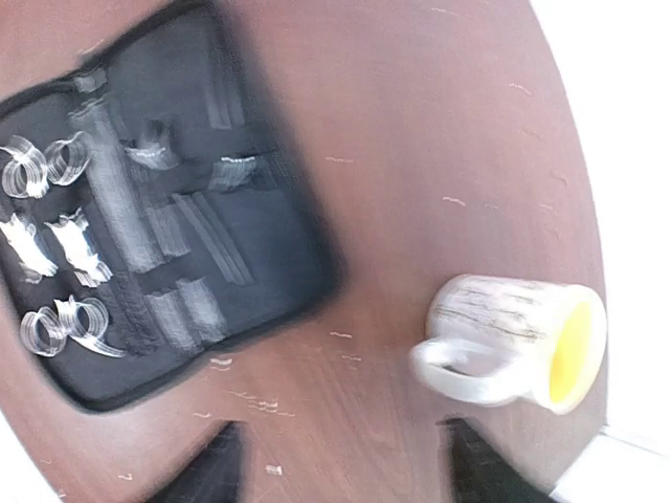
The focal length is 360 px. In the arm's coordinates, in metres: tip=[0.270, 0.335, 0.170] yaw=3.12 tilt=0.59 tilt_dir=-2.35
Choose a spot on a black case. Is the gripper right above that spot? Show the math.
Black case: at (175, 70)
Going straight down, the gripper lands at: (252, 334)
Offset right in the picture ≈ -0.056 m
Offset up in the picture ≈ 0.171 m
Picture right, in the arm's axes = (cos(yaw), sin(yaw)) = (cos(3.12), sin(3.12)) = (-1.000, 0.022)
Picture up, in the arm's axes = (-sin(yaw), cos(yaw)) = (-0.022, -1.000)
Move = offset right · picture right + offset up · picture up = -0.056 · (-1.000, 0.022) + 0.171 · (-0.022, -1.000) = (0.052, -0.172) m
Target = tip + move = (0.270, 0.335) + (0.052, -0.172) = (0.322, 0.163) m
Distance to move = √(0.052² + (-0.172)²) = 0.180 m
Lined up (within 0.02 m)? 0.180 ≥ 0.02, so no
